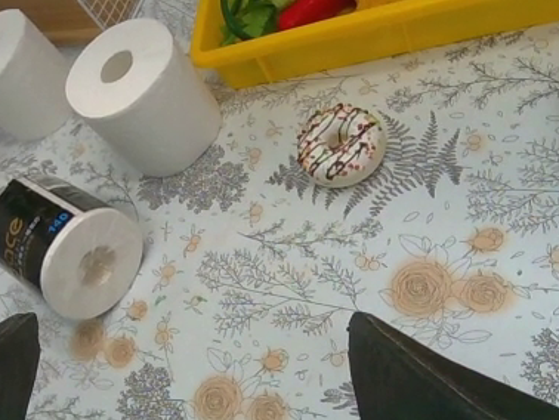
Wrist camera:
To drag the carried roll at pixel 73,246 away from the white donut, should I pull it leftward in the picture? Yes.
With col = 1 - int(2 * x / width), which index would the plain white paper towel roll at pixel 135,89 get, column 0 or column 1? Column 1.
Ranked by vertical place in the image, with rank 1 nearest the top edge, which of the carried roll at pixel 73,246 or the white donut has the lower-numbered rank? The white donut.
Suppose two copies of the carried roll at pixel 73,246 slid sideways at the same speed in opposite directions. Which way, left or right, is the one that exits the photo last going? Right.
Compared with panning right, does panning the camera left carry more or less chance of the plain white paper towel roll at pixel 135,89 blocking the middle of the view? More.
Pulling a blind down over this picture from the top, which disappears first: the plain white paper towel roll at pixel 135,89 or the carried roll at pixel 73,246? The plain white paper towel roll.
